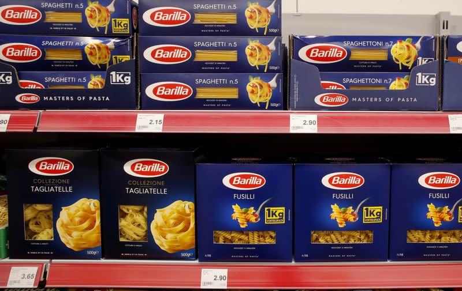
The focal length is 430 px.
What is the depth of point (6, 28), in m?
0.809
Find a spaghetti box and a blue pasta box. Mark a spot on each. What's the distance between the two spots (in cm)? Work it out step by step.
Spaghetti box: pixel (211, 55), depth ≈ 80.7 cm
Blue pasta box: pixel (364, 52), depth ≈ 80.4 cm
Offset across the image ≈ 29.0 cm
Depth offset = 80.7 - 80.4 = 0.3 cm
Total distance = √(offset across the image² + depth offset²) = √(29.0² + 0.3²) = 29.0 cm
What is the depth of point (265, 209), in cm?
79.0
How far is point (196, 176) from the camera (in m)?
0.792
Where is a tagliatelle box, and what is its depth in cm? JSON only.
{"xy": [53, 204], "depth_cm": 80.8}
